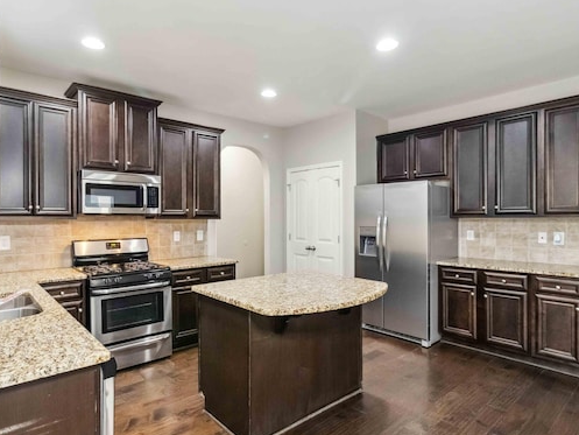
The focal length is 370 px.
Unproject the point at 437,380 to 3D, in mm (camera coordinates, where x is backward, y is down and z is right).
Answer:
(-3253, 1414, 1271)

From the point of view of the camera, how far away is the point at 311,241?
17.3 ft

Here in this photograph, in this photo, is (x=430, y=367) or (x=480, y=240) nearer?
(x=430, y=367)

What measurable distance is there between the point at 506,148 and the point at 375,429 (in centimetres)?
309

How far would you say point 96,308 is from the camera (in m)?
3.08

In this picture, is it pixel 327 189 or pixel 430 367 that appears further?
pixel 327 189

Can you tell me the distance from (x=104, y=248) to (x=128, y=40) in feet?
6.59

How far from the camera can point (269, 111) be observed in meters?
4.73

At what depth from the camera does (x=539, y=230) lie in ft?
13.4

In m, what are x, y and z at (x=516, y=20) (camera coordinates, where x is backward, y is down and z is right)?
(-2.67, -1.36, 1.55)

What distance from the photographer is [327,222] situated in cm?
508

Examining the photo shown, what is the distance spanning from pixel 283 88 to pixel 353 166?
1430 millimetres

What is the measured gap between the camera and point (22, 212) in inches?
118

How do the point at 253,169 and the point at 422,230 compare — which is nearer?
the point at 422,230

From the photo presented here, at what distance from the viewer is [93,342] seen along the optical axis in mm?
1427

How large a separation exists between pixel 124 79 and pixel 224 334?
8.78 ft

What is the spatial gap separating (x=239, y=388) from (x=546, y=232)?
11.8 ft

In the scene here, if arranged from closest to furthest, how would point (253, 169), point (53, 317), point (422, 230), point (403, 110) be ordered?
point (53, 317) → point (422, 230) → point (403, 110) → point (253, 169)

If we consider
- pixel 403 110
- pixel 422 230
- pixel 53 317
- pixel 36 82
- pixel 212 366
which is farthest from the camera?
pixel 403 110

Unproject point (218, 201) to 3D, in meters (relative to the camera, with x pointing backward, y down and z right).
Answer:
(-4.38, -0.20, -0.87)

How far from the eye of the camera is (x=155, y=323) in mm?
3461

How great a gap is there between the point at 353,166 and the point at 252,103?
150 cm

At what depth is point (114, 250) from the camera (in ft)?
12.1
